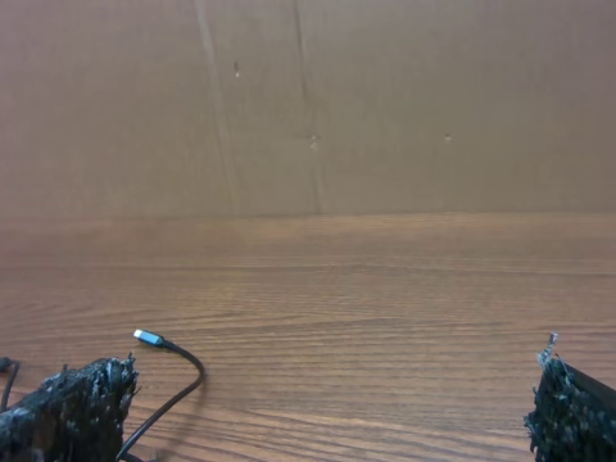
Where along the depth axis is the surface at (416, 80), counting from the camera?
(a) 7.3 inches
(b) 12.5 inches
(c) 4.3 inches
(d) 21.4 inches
(d)
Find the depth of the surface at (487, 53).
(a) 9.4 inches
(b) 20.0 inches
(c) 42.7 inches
(b)
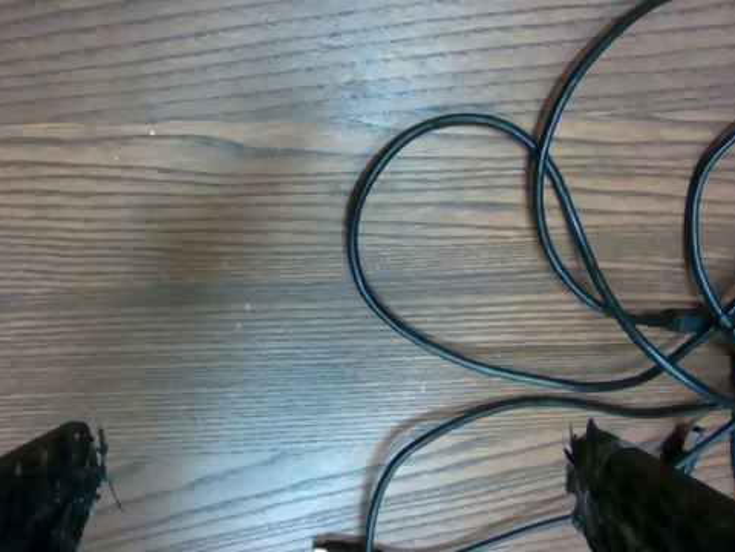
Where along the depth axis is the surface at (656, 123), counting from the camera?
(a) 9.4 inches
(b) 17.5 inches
(a)
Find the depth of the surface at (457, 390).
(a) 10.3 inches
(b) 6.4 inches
(a)
